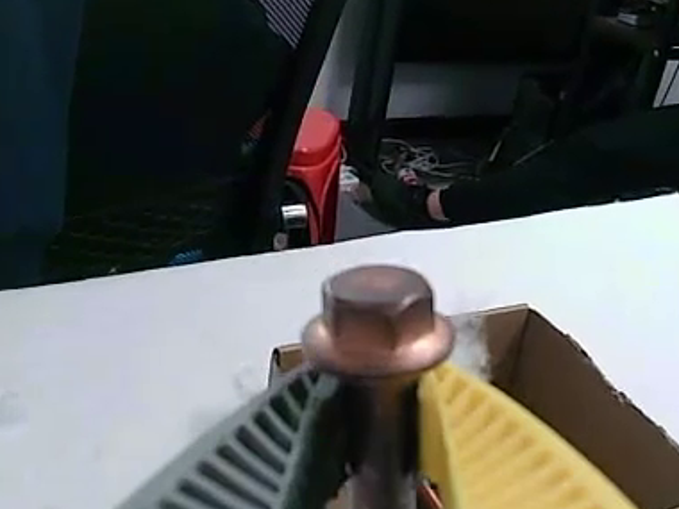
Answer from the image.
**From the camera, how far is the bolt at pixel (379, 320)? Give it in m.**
Roughly 0.117 m

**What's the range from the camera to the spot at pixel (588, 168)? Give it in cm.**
Roughly 174.8 cm

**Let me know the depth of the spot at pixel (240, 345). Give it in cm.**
Roughly 42.8 cm

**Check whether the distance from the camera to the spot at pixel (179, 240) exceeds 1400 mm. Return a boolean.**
False

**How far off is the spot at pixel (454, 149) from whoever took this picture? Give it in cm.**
Roughly 251.1 cm

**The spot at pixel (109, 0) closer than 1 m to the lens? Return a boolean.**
True

